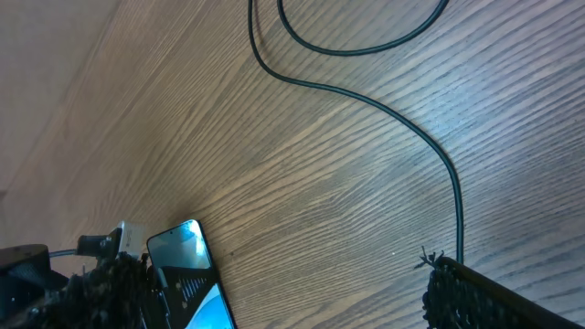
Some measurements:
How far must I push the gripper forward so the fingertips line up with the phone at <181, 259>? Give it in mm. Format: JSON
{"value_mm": 218}
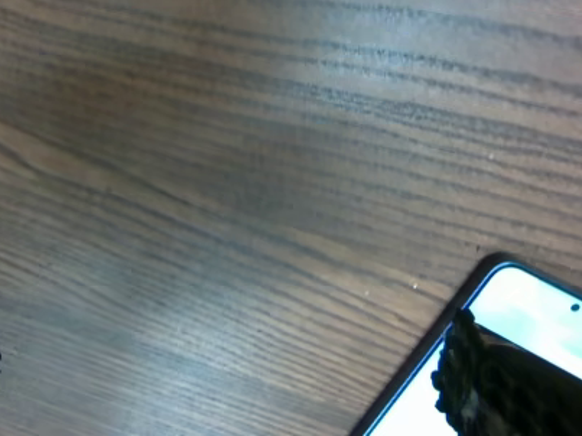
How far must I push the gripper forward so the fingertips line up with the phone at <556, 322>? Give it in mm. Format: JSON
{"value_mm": 69}
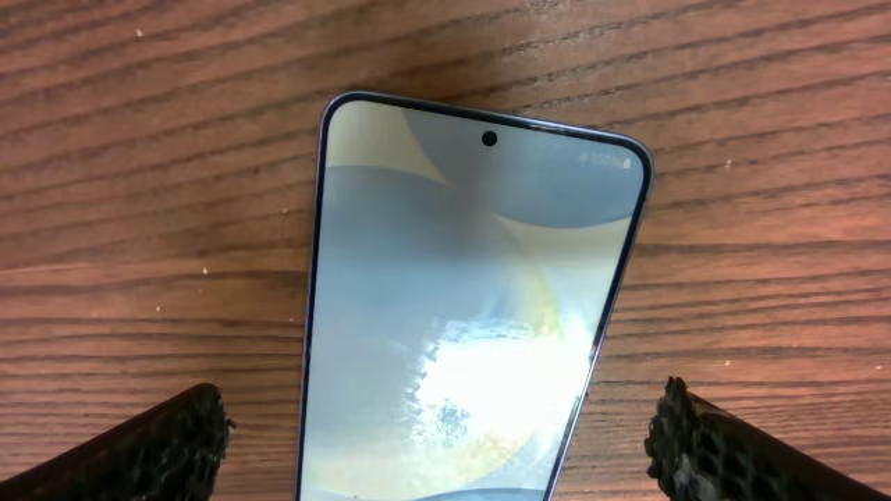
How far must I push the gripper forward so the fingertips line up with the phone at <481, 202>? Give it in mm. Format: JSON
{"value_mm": 35}
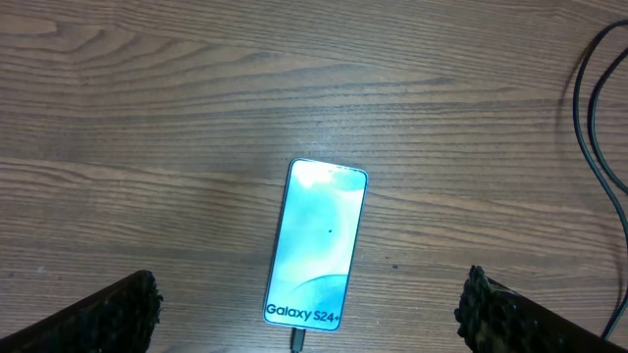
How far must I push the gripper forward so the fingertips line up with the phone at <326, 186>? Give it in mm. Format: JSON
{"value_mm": 195}
